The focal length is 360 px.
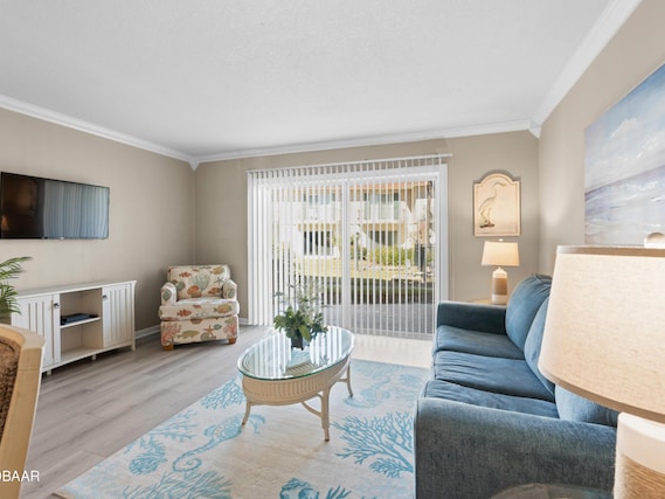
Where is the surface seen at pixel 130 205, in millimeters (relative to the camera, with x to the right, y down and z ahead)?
(-2518, -553, 4335)

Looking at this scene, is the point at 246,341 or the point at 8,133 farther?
the point at 246,341

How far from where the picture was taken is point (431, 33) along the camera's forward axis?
222cm

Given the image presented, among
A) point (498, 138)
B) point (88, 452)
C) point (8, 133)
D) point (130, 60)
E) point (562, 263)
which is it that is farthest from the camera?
point (498, 138)

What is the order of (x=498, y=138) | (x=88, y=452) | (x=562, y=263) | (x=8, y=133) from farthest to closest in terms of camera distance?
(x=498, y=138) > (x=8, y=133) > (x=88, y=452) > (x=562, y=263)

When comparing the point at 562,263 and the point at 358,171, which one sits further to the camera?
the point at 358,171

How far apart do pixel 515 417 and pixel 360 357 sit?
2557mm

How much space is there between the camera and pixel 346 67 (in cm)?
261

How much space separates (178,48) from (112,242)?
107 inches

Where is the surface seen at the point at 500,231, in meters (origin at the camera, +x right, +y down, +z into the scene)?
(1.86, -0.19, 4.02)

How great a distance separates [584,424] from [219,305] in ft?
11.8

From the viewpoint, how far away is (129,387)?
294 centimetres

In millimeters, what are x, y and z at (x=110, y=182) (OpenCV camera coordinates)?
(-2602, -780, 4069)

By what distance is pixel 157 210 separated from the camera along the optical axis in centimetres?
472

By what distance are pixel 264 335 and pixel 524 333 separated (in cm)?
304

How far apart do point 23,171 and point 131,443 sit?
279 cm

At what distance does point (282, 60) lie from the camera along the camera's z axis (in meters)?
2.48

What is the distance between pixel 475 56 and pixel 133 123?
3.35 m

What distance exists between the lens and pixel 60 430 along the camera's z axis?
2255 millimetres

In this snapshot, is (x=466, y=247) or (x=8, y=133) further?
(x=466, y=247)

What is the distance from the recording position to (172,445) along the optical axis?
210 centimetres

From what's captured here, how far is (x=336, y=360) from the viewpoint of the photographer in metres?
2.35

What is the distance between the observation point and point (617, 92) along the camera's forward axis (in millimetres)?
2068
